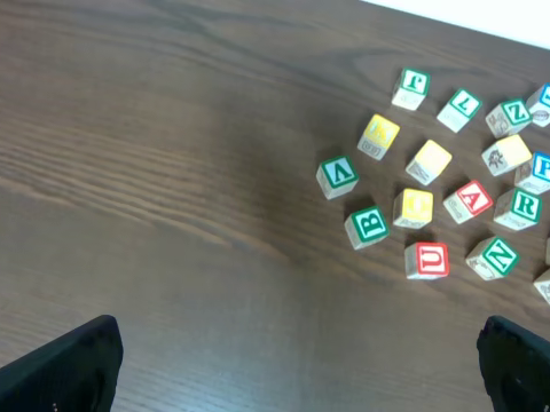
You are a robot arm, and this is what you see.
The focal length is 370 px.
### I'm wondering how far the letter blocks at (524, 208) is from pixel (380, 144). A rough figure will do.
Around 157 mm.

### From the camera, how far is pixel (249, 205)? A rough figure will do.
Around 381 mm.

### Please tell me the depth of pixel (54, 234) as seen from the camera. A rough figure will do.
Around 366 mm.

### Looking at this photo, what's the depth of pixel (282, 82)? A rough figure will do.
Around 429 mm.

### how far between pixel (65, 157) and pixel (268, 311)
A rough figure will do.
Around 259 mm.

